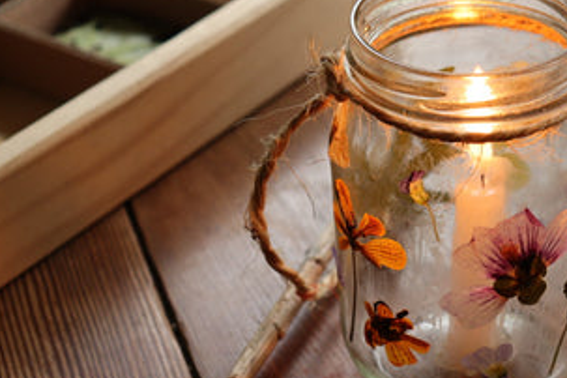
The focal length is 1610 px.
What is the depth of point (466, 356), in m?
0.495
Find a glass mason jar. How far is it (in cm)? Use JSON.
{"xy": [472, 191], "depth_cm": 46.9}
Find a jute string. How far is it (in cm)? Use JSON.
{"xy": [339, 92], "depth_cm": 47.3}
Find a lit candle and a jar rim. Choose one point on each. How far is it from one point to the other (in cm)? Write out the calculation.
Lit candle: at (472, 218), depth ~ 47.0 cm
Jar rim: at (493, 8), depth ~ 49.4 cm
Offset in the image plane ~ 6.4 cm
Depth offset = 49.4 - 47.0 = 2.4 cm
Distance = sqrt(offset in the image plane**2 + depth offset**2) = sqrt(6.4**2 + 2.4**2) = 6.8 cm
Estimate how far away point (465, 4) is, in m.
0.497
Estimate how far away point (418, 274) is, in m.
0.493
